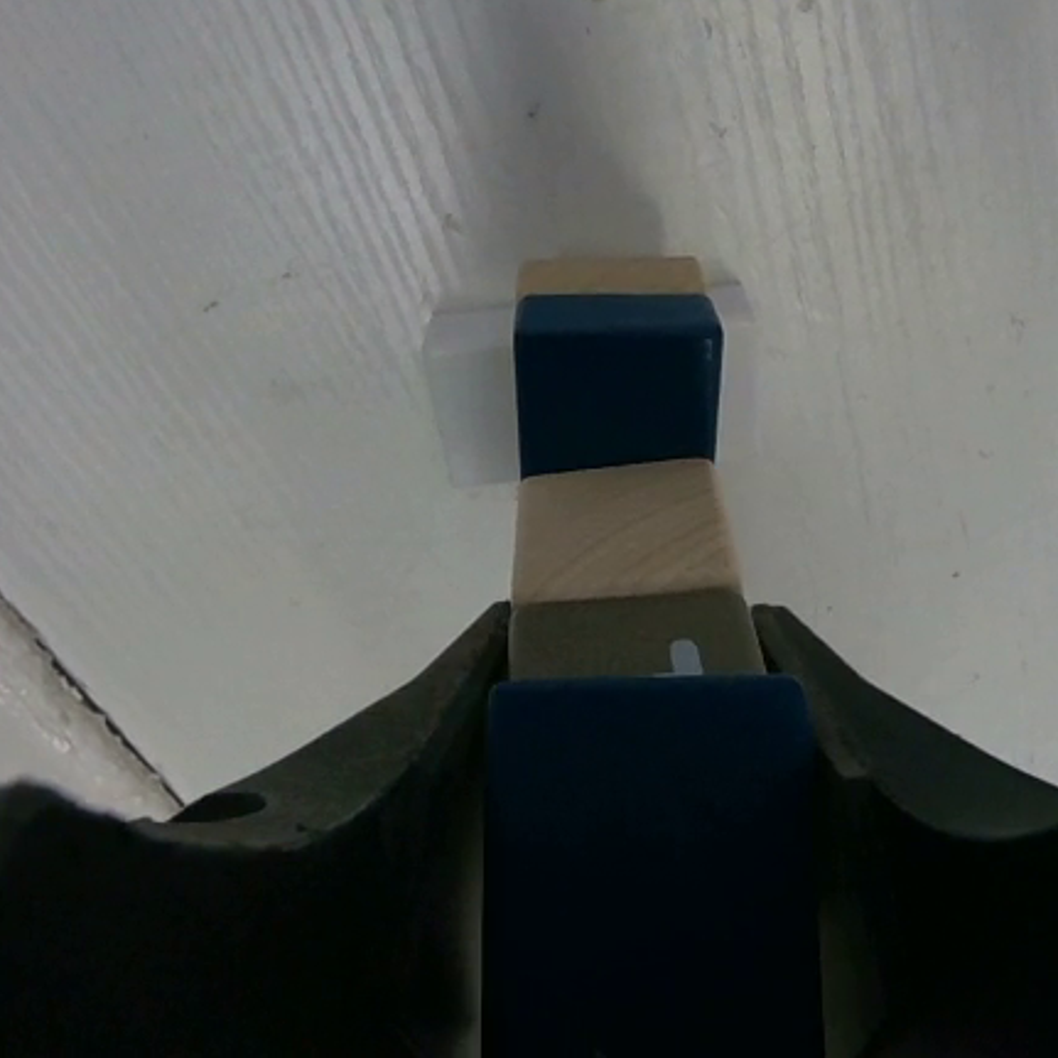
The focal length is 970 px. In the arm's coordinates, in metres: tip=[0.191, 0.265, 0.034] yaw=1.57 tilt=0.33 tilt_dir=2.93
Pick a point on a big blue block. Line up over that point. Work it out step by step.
Big blue block: at (649, 875)
Spot straight below the gripper: (630, 441)
Error right in the picture ≈ -0.004 m
Error up in the picture ≈ 0.021 m (measured parallel to the ground, though from here the point appears below the landing spot)
Picture right, in the arm's axes = (cos(yaw), sin(yaw)) = (cos(1.57), sin(1.57)) = (0.001, 1.000)
Picture up, in the arm's axes = (-sin(yaw), cos(yaw)) = (-1.000, 0.001)
Move = error right · picture right + error up · picture up = -0.004 · (0.001, 1.000) + 0.021 · (-1.000, 0.001) = (-0.021, -0.004) m
Target = tip + move = (0.191, 0.265) + (-0.021, -0.004) = (0.170, 0.261) m
Distance to move = √((-0.021)² + (-0.004)²) = 0.021 m
Already lined up (within 0.02 m)? 0.021 ≥ 0.02, so no
